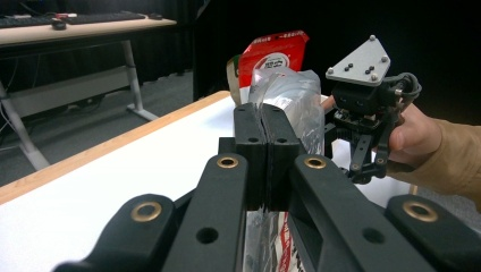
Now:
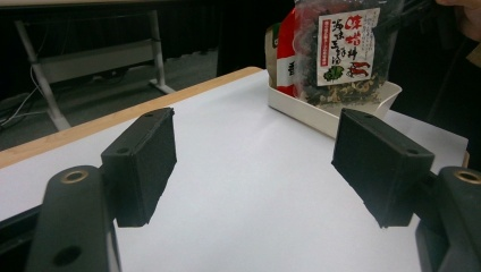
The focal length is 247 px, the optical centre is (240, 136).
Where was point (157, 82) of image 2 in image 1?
[134, 107]
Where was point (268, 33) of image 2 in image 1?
[229, 65]
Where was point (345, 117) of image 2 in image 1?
moved
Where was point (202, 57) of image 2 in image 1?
[179, 78]
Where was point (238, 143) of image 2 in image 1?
hidden
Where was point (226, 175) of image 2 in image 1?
hidden
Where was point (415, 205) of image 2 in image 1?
on the gripper
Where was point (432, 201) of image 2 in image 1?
on the gripper
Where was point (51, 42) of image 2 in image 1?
[21, 75]
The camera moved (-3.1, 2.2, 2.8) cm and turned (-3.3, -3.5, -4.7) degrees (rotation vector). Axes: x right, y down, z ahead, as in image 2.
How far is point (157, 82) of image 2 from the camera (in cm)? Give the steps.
In image 1: (134, 107)
Lens distortion: small
With the camera's turn undone = (134, 107) rotated by (3.3, 3.5, 4.7) degrees = (154, 85)
Disparity in x = 154 − 157 = -3 px, too small to triangulate
Depth ≈ 199.6 cm
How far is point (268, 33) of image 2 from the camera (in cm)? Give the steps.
In image 1: (229, 65)
Lens distortion: small
With the camera's turn undone = (229, 65) rotated by (3.3, 3.5, 4.7) degrees = (251, 49)
Disparity in x = 251 − 268 = -17 px
Pixels from centre = 251 − 240 = 11 px
Depth = (focal length × move right − pixels from centre × move ahead) / disparity = (247 × (-3.1) − 11 × 2.8) / (-17) = (-765.7 − 30.8) / (-17) = -796.5 / (-17) = 46.9 cm
